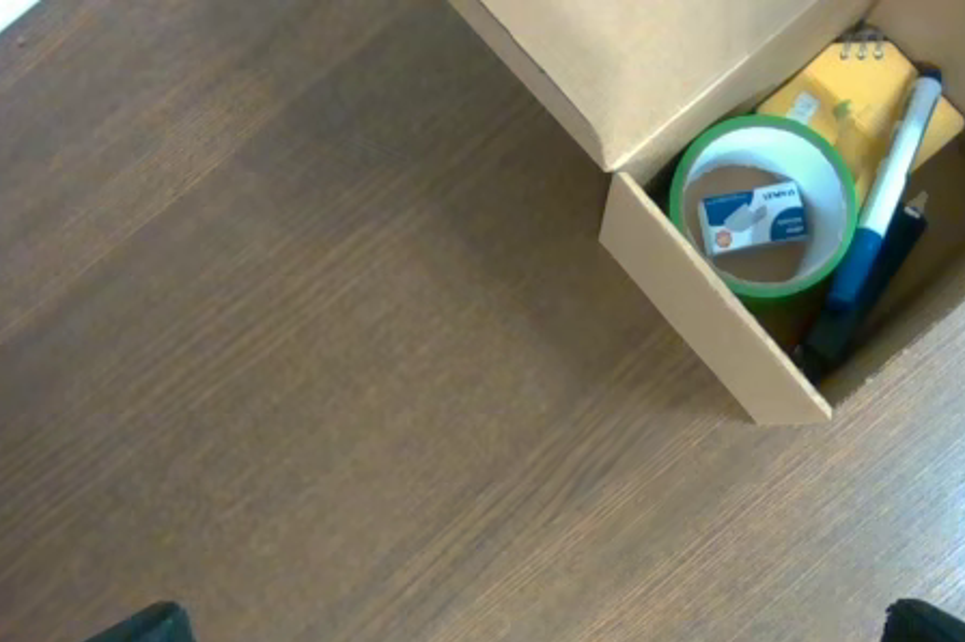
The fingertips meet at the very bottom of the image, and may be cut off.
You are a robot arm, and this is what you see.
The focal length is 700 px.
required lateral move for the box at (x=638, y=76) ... Right
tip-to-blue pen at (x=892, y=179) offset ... Right: 16.9 cm; up: 1.5 cm; forward: 28.0 cm
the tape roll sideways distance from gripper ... Right: 11.2 cm
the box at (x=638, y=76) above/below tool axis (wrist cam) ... Up: 6.1 cm
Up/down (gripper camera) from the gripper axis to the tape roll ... Up
